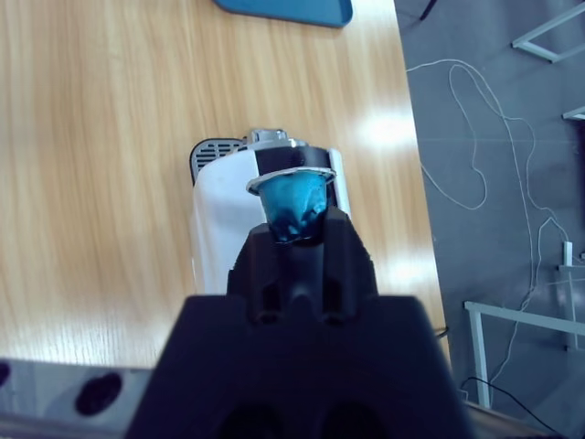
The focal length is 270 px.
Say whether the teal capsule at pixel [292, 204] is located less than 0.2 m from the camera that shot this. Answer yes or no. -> yes
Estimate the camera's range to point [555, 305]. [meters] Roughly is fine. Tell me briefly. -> Roughly 2.1 m.
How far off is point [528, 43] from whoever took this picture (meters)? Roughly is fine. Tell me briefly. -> Close to 2.1 m.
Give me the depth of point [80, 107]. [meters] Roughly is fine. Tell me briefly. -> Close to 0.3 m.
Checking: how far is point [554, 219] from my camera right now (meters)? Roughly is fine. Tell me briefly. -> Looks like 2.1 m.
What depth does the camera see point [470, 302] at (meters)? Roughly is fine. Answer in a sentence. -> I'd say 1.6 m.
